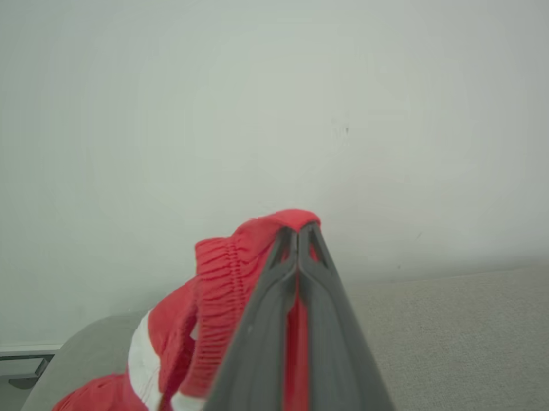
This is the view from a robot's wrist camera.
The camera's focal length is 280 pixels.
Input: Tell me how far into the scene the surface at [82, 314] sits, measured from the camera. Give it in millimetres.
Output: 674 mm
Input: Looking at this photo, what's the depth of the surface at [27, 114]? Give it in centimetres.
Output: 43.0 cm
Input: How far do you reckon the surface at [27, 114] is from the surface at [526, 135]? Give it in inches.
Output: 31.9 in
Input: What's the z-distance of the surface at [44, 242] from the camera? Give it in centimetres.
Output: 56.0 cm
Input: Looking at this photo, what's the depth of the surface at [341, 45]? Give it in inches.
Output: 14.7 in
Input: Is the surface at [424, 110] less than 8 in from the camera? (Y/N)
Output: N
